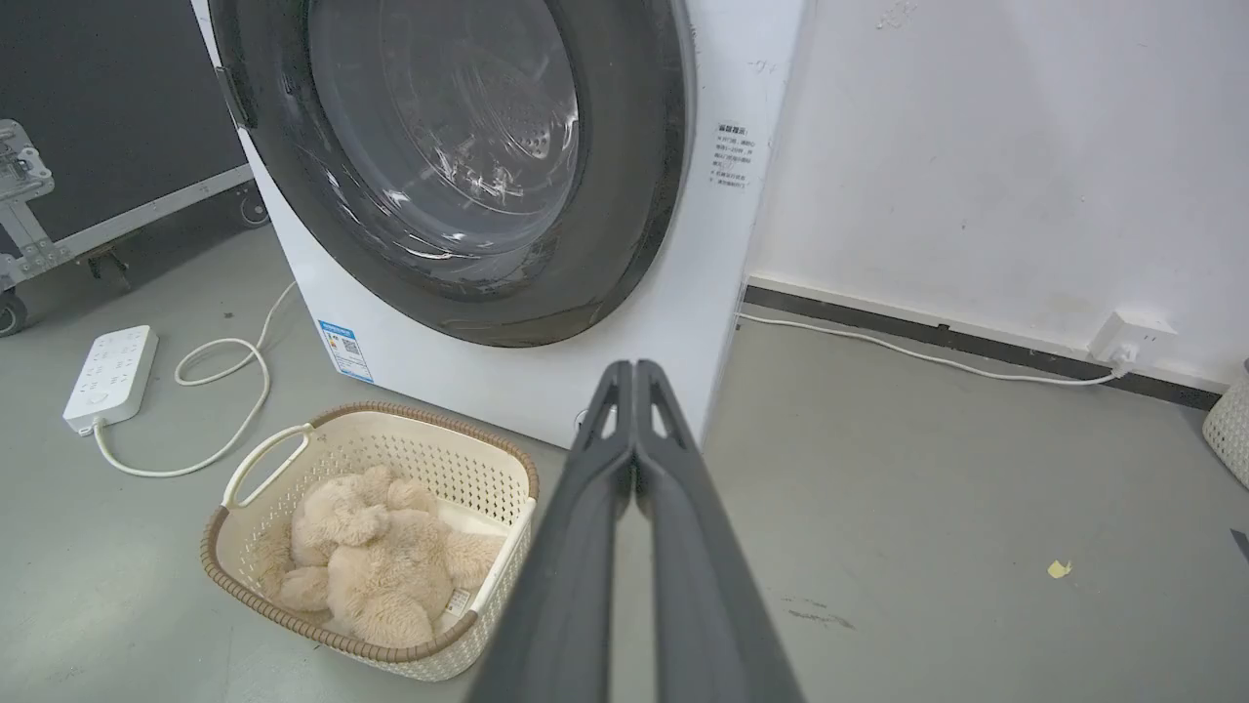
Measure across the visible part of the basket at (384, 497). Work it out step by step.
Real size ≈ 24.8 cm
Edge pixels: (322, 643), (422, 411)
Apparent size = √((422 - 322)² + (643 - 411)²) = 253 px
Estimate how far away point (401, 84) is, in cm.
48.8
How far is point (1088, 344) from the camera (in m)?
0.86
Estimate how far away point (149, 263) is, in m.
1.10
